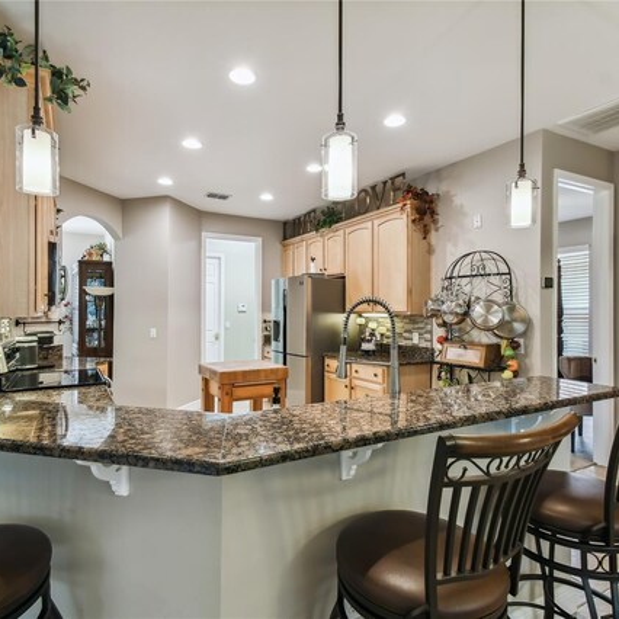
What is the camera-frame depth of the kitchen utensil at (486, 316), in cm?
345.9
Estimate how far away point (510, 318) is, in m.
3.34
